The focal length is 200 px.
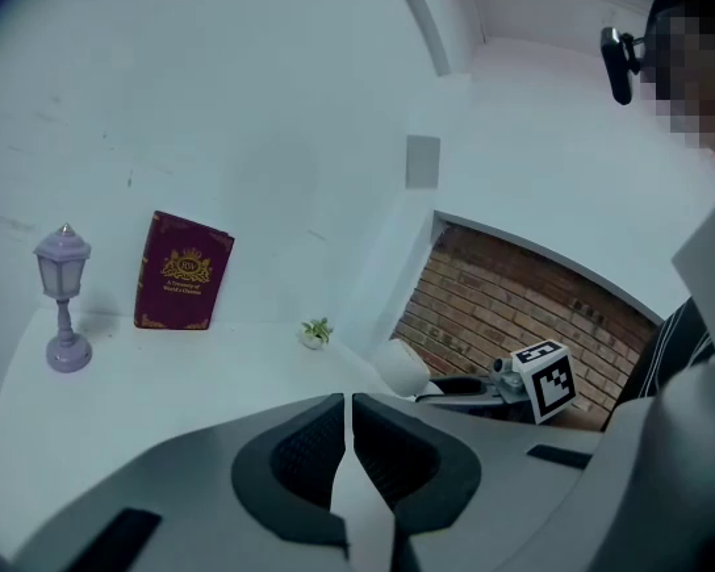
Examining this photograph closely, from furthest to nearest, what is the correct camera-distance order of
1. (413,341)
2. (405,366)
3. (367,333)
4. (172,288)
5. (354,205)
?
(413,341), (367,333), (354,205), (172,288), (405,366)

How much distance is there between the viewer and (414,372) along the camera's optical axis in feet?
0.687

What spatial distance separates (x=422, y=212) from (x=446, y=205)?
0.366 feet

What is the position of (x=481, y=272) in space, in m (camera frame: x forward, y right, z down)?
(0.840, 0.570, -0.065)

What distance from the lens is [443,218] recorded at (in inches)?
35.02

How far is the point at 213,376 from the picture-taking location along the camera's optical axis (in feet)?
0.891

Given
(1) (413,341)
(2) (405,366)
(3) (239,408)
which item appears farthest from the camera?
(1) (413,341)

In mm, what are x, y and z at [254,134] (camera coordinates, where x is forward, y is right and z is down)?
(331, -209, -322)

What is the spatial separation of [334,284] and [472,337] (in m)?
0.650

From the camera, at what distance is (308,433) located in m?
0.063

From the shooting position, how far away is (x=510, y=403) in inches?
6.52

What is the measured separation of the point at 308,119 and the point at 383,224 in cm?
51.1

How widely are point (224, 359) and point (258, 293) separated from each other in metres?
0.214

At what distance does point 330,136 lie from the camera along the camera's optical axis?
18.74 inches

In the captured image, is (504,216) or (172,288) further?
(504,216)

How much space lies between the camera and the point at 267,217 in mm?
443

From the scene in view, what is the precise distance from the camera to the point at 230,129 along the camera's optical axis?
0.290m

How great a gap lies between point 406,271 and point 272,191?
62.8 centimetres

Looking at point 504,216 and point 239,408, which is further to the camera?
point 504,216

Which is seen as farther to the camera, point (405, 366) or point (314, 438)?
point (405, 366)

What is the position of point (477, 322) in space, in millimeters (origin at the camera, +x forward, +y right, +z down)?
(813, 540, 159)

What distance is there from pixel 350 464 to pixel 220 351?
0.321 metres

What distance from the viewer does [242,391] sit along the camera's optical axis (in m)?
0.280
